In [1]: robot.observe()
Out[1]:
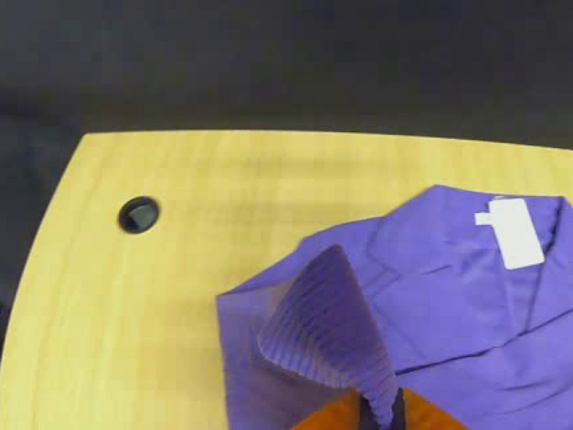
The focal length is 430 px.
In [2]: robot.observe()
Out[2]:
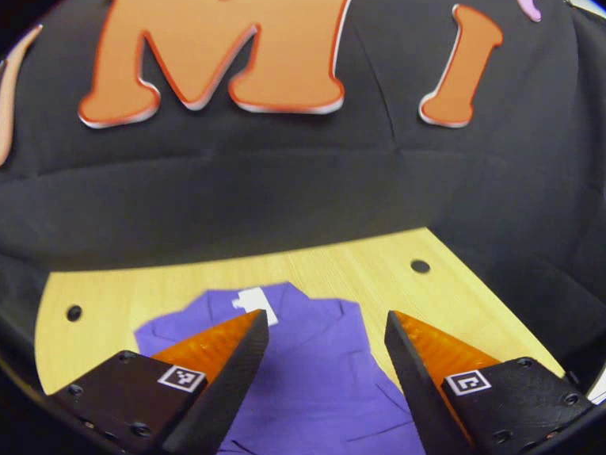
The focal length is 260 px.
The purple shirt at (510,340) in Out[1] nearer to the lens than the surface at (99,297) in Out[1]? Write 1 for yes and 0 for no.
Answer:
1
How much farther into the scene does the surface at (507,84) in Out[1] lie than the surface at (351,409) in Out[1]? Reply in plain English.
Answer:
My estimate is 11.9 inches.
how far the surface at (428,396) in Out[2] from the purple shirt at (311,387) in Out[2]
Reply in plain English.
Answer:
~14.7 inches
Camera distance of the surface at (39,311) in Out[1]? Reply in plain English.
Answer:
I'd say 18.3 inches.
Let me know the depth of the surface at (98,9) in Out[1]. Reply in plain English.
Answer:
The camera is 15.0 inches from the surface at (98,9) in Out[1].
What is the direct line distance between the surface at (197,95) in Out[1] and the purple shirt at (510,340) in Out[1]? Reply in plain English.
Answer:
They're about 19.5 inches apart.
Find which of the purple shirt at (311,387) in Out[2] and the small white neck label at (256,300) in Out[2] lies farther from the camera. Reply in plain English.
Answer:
The small white neck label sits farther back.
